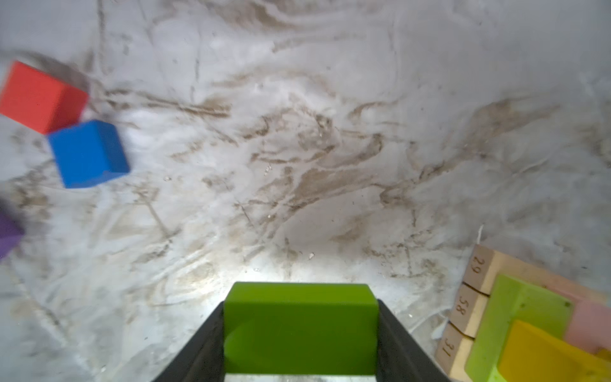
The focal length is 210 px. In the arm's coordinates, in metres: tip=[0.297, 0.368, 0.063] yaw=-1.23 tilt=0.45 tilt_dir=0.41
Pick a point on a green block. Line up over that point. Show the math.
Green block: at (296, 328)
Going straight down, the gripper lands at: (298, 311)
Gap right in the picture ≈ 0.000 m
Gap up in the picture ≈ 0.000 m
Picture right, in the arm's axes = (cos(yaw), sin(yaw)) = (cos(-1.23), sin(-1.23)) = (0.334, -0.942)
Picture up, in the arm's axes = (-sin(yaw), cos(yaw)) = (0.942, 0.334)
Move = gap right × picture right + gap up × picture up = 0.000 × (0.334, -0.942) + 0.000 × (0.942, 0.334) = (0.000, 0.000) m
Target = tip + move = (0.297, 0.368) + (0.000, 0.000) = (0.297, 0.368) m
Distance to move = √(0.000² + 0.000²) = 0.000 m
Already lined up (within 0.02 m)? 0.000 < 0.02, so yes
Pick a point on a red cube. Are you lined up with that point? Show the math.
Red cube: at (58, 98)
Going straight down, the gripper lands at: (298, 311)
Gap right in the picture ≈ -0.135 m
Gap up in the picture ≈ 0.097 m
Picture right, in the arm's axes = (cos(yaw), sin(yaw)) = (cos(-1.23), sin(-1.23)) = (0.334, -0.942)
Picture up, in the arm's axes = (-sin(yaw), cos(yaw)) = (0.942, 0.334)
Move = gap right × picture right + gap up × picture up = -0.135 × (0.334, -0.942) + 0.097 × (0.942, 0.334) = (0.046, 0.160) m
Target = tip + move = (0.297, 0.368) + (0.046, 0.160) = (0.343, 0.528) m
Distance to move = √(0.046² + 0.160²) = 0.166 m
Lined up (within 0.02 m)? 0.166 ≥ 0.02, so no
